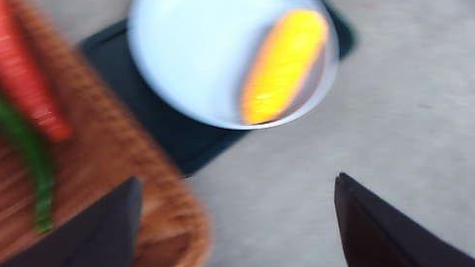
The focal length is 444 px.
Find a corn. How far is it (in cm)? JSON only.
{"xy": [283, 66], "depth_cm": 42.1}
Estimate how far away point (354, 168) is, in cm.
43.6
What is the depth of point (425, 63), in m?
0.519
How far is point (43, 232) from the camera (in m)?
0.339
